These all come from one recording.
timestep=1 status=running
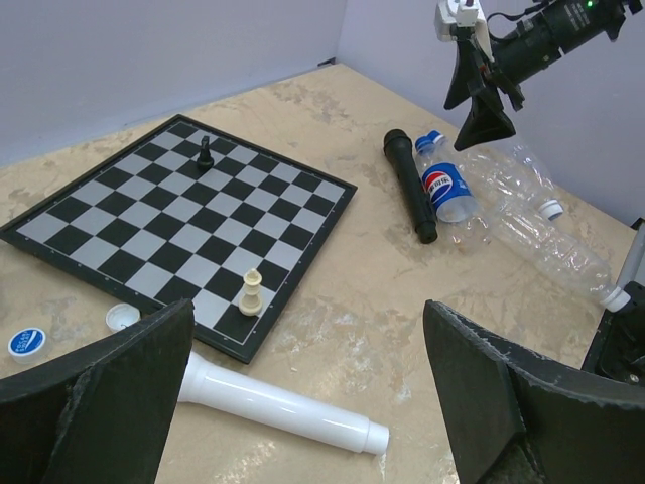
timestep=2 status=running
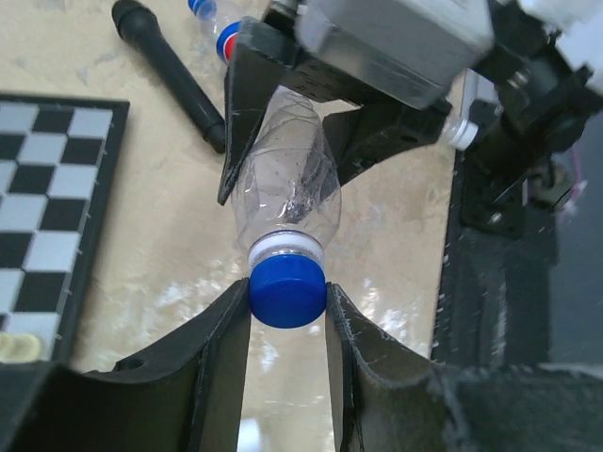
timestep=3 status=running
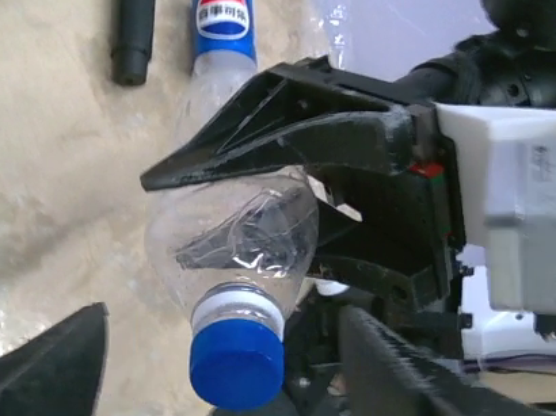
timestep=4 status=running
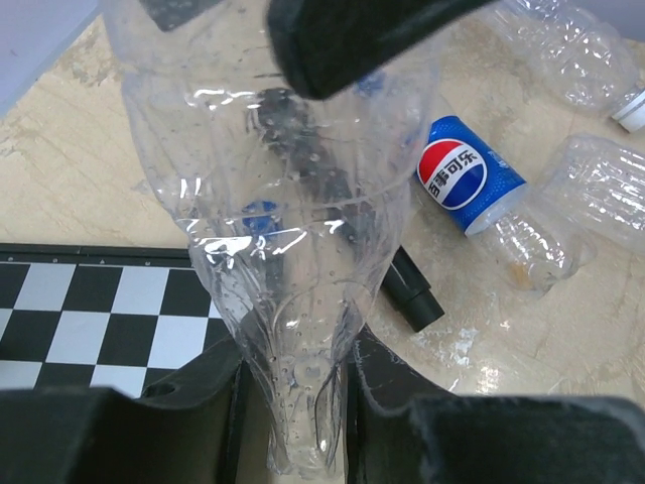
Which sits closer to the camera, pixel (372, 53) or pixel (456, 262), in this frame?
pixel (372, 53)

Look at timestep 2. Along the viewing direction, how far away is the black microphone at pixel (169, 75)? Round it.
~41 cm

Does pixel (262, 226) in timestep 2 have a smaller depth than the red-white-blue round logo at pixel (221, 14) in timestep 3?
yes

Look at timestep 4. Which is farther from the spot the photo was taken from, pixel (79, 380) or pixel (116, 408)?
pixel (79, 380)

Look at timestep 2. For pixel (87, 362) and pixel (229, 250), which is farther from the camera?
pixel (229, 250)

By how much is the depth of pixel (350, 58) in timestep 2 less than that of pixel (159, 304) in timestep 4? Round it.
19 cm

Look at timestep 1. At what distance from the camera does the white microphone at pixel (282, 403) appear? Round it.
~34 cm

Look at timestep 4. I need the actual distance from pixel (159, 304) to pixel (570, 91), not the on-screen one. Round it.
~40 cm

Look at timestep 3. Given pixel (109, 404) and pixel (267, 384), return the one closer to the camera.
pixel (267, 384)

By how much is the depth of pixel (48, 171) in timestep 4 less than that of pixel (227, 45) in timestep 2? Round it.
6 cm

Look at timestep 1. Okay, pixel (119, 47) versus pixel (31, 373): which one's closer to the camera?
pixel (31, 373)

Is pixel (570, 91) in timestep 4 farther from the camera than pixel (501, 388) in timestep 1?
yes

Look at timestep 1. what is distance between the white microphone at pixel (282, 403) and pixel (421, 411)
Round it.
~15 cm

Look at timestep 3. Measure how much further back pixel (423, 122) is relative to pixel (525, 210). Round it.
~4 cm

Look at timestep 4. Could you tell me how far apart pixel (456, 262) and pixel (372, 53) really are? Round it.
~27 cm

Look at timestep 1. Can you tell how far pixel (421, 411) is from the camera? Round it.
~40 cm

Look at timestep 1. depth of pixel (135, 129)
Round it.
~62 cm

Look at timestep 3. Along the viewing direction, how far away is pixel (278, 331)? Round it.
~17 cm

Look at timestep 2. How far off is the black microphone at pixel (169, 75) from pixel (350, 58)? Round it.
~38 cm

